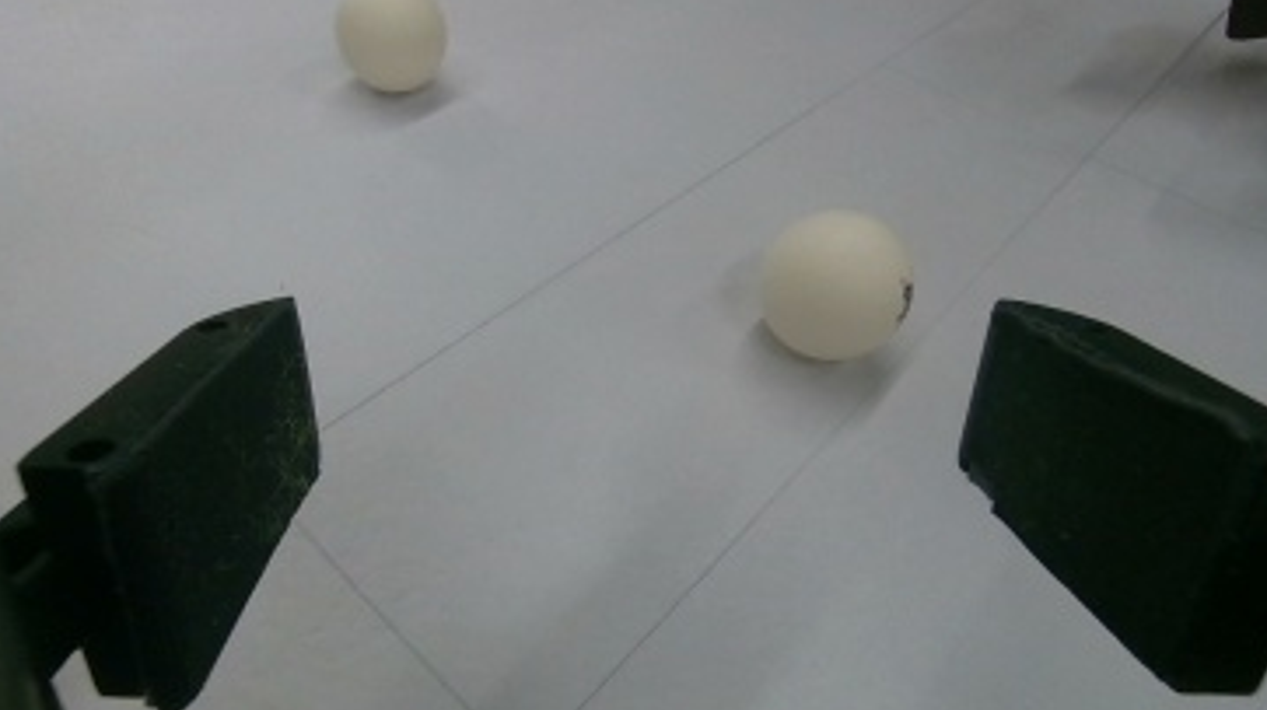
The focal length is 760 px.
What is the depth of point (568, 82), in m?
0.304
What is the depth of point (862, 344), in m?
0.197
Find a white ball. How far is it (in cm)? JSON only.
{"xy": [834, 288], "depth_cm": 19.1}
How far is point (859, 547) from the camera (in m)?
0.178
